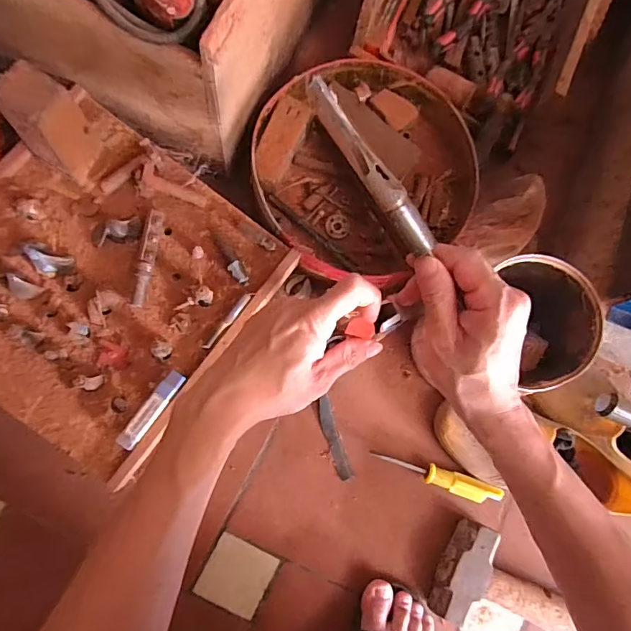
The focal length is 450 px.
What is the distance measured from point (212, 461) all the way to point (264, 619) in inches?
12.45

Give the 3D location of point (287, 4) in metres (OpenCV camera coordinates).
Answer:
(-0.029, -0.320, 0.508)

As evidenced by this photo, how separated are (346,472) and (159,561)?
0.989 ft

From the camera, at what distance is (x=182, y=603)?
0.469 meters

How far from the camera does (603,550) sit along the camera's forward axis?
27.9 cm

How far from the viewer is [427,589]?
0.499m

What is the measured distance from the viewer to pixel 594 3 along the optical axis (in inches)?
22.16

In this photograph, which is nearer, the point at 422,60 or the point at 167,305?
the point at 167,305

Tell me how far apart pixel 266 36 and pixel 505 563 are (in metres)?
0.622

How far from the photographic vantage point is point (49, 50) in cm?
48.4

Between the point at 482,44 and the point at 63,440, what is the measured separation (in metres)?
0.689

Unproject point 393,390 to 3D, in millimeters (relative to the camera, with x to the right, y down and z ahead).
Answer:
(98, 96, 556)

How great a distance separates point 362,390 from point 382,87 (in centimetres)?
38.0

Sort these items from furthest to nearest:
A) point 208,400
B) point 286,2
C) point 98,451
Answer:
point 286,2 → point 98,451 → point 208,400

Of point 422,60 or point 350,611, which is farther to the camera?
point 422,60

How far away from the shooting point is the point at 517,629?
50.8 centimetres

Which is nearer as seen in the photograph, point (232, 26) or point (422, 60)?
point (232, 26)

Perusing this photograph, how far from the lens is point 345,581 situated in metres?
0.497

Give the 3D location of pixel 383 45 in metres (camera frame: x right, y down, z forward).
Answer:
(0.084, -0.328, 0.594)

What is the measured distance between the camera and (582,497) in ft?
0.963

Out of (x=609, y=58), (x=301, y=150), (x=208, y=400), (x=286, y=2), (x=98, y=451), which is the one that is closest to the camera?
(x=208, y=400)

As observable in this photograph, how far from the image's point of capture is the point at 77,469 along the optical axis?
496mm

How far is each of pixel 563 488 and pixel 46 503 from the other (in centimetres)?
50.6
